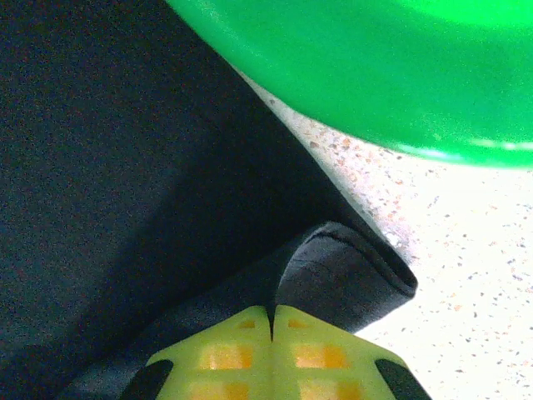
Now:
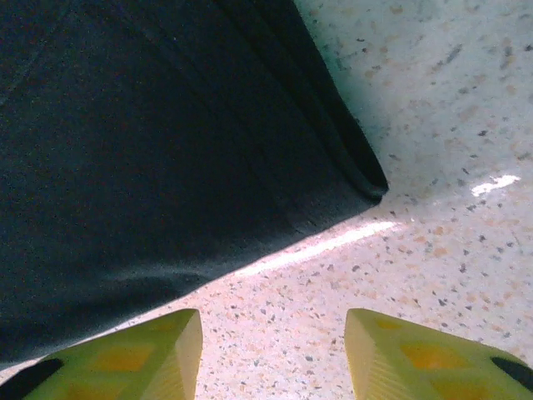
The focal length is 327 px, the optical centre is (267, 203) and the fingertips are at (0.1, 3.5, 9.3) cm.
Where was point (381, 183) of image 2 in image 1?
[414, 284]
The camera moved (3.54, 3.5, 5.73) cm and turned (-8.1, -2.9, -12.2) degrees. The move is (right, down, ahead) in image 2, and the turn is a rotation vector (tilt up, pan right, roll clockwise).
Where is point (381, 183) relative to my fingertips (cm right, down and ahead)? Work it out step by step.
Match in image 1: (414, 284)
Lens distortion: small
Corrected for the turn = (414, 284) rotated by (8.1, 2.9, 12.2) degrees = (414, 268)
Shift in y = 268 - 183 = 85 px
Pixels from centre = 268 - 203 = 65 px
Depth = (focal length × move down - pixels from centre × move ahead) / shift = (327 × 3.5 - 65 × 5.73) / 85 = (1144.5 - 372.45) / 85 = 772.05 / 85 = 9.1 cm
Right of the camera = (x - centre x) × depth / focal length = (381 - 267) × 9.1 / 327 = 3.2 cm
Down from the camera = (y - centre y) × depth / focal length = (183 - 203) × 9.1 / 327 = -0.6 cm
Offset = (right, down, depth) - fingertips = (3.2, -0.6, 9.1) - (0.1, 3.5, 9.3) = (3.1, -4.1, -0.2) cm
Between the fingers? no
